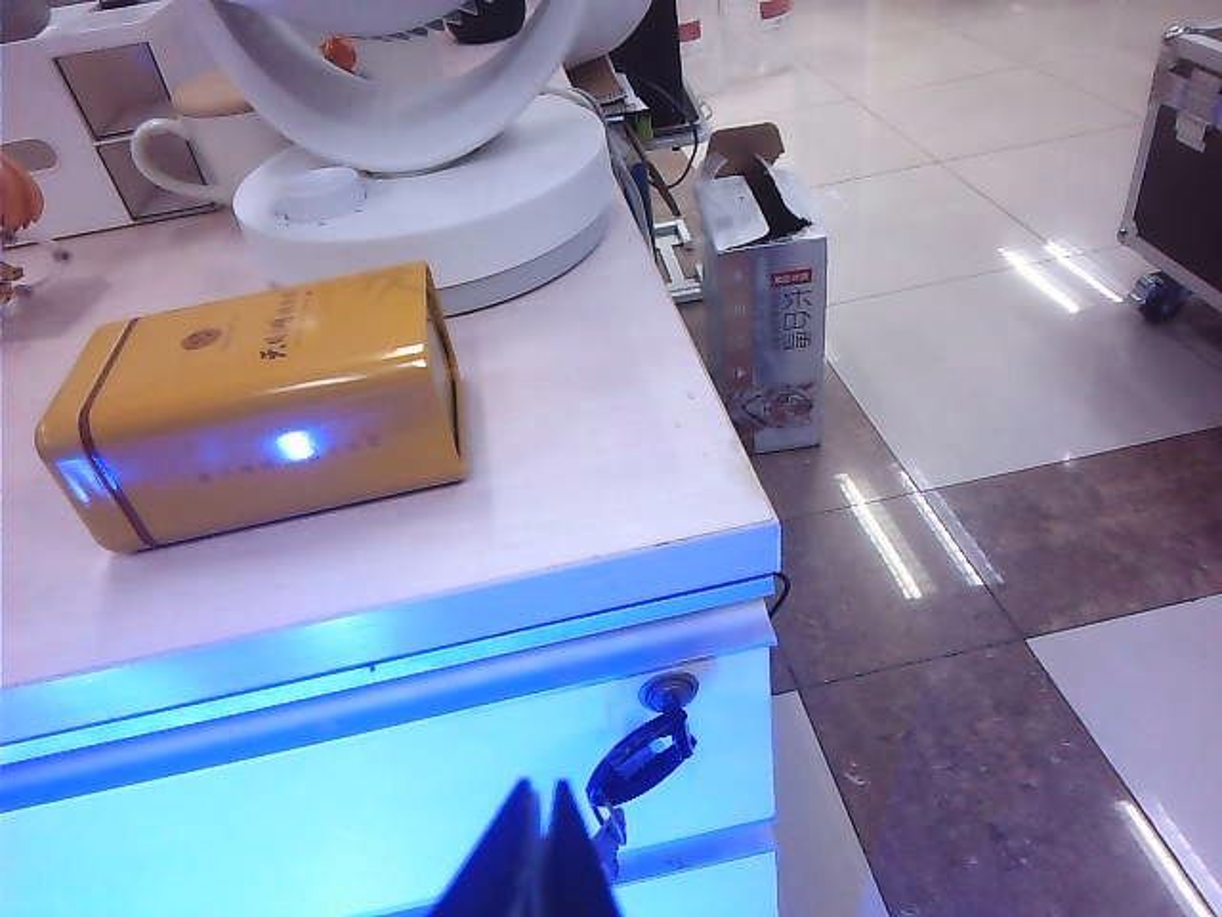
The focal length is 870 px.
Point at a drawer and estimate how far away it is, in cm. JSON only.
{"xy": [358, 822], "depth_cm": 35.0}
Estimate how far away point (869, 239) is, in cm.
205.3
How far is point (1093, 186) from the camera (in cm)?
212.8
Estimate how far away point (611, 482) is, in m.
0.32
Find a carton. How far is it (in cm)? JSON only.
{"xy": [766, 239], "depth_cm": 126.7}
